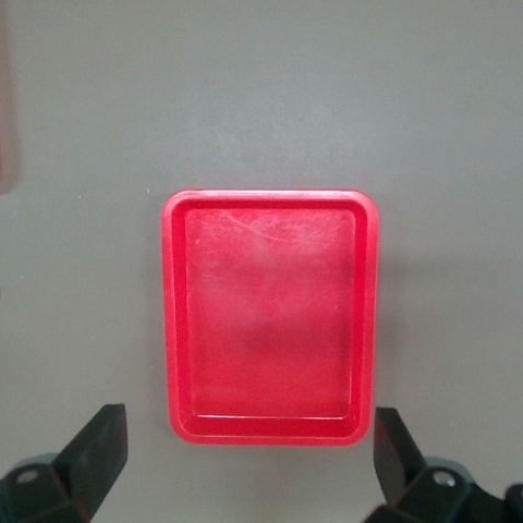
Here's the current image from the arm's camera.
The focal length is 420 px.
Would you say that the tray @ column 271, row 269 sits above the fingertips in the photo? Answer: yes
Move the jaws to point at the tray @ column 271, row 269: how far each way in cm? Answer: right 0.0; up 0.6
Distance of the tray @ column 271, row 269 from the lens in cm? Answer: 55.1
